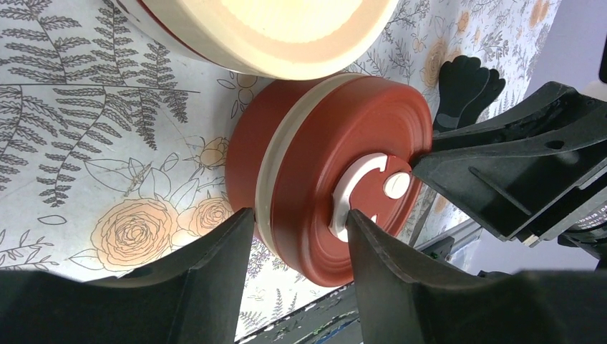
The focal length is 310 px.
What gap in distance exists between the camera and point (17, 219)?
12.0 cm

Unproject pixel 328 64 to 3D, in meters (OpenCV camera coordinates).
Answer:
(0.009, -0.041, 0.112)

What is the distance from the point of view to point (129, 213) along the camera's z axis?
0.148m

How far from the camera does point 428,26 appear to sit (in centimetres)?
26.6

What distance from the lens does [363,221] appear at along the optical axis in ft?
0.397

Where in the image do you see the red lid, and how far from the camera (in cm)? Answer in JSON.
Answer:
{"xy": [336, 165], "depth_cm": 13.5}

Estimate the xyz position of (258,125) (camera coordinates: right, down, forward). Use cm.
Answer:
(-2.3, -2.5, 15.3)

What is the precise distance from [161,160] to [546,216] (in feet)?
0.773

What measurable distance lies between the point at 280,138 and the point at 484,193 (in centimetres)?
14.5

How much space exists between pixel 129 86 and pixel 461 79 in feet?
0.922

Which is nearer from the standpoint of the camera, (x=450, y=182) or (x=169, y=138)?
(x=169, y=138)

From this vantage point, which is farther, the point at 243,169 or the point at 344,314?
the point at 344,314

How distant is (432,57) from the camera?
28.9cm

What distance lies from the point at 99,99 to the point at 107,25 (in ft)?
0.094

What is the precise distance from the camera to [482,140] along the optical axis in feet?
0.686

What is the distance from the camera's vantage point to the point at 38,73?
0.109m

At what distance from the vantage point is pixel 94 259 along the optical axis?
0.144 m

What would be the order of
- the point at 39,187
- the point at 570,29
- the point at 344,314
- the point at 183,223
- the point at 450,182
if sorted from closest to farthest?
the point at 39,187, the point at 183,223, the point at 450,182, the point at 344,314, the point at 570,29
